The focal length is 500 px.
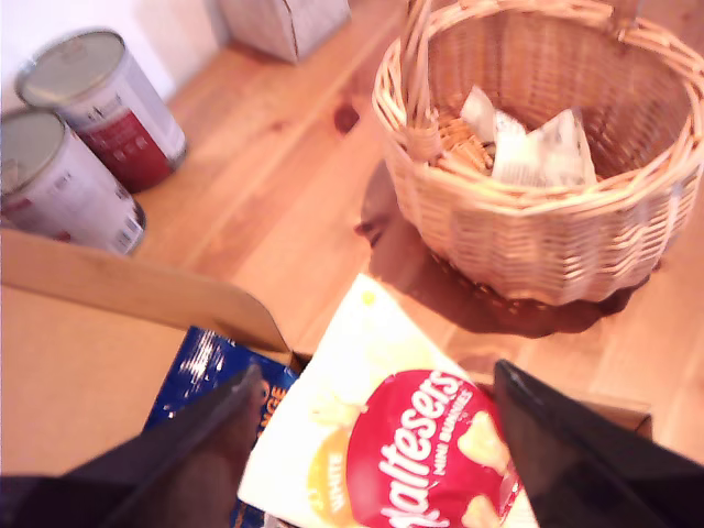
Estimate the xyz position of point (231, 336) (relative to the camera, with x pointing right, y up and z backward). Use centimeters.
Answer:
(-7.8, -4.0, -30.4)

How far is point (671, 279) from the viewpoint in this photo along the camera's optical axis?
1.147 feet

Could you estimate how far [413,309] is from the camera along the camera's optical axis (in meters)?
0.377

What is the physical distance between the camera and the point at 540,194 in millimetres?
261

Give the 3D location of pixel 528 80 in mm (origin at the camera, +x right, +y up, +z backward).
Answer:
(137, 153, -404)

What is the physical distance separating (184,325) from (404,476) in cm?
15.6

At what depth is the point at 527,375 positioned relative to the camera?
0.120 meters

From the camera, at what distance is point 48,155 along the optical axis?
373 millimetres

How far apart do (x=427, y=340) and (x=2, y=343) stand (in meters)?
0.253

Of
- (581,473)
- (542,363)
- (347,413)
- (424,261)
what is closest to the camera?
(581,473)

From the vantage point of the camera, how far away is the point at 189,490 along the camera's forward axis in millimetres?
92

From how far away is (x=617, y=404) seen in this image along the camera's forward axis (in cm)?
25.1

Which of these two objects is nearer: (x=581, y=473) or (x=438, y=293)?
(x=581, y=473)

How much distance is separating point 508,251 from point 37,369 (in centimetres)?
28.7

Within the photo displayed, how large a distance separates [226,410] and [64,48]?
0.473 metres

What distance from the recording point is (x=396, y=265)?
0.399 metres

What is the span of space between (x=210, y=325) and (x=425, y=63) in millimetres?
189

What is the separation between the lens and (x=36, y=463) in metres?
0.269

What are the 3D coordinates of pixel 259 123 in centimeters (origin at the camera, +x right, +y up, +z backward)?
(-10.5, 15.3, -52.2)

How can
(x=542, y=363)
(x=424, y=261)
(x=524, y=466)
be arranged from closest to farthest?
1. (x=524, y=466)
2. (x=542, y=363)
3. (x=424, y=261)

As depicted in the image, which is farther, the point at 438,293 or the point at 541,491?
the point at 438,293

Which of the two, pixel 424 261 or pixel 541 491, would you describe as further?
pixel 424 261

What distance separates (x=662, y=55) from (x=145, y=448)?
1.136 feet
